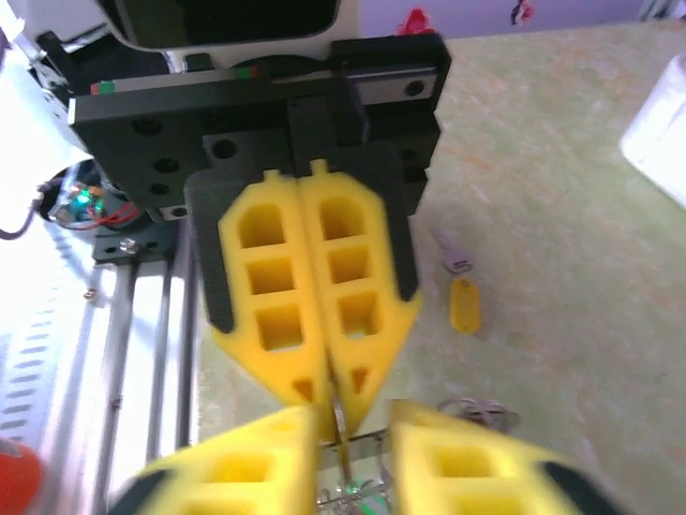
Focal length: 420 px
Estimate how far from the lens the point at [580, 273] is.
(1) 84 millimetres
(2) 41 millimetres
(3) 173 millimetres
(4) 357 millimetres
4
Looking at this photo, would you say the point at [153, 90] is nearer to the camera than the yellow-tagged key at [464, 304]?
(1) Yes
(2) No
1
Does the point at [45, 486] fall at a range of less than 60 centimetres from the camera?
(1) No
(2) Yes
2
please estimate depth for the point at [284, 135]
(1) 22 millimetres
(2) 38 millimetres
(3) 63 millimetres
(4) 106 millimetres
4
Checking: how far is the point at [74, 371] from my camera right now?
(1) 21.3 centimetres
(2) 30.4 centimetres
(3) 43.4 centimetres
2
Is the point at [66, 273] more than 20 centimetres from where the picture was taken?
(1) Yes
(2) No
1
